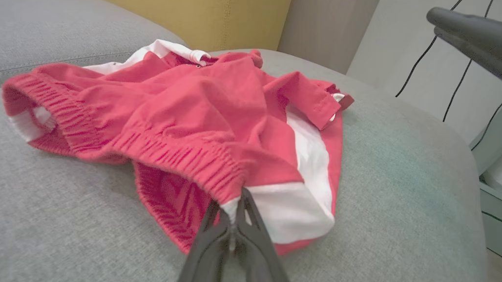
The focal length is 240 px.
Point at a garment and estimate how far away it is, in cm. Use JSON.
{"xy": [192, 116], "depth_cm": 13.5}
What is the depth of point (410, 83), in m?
0.844
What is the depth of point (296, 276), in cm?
13.3
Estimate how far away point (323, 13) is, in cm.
70.7
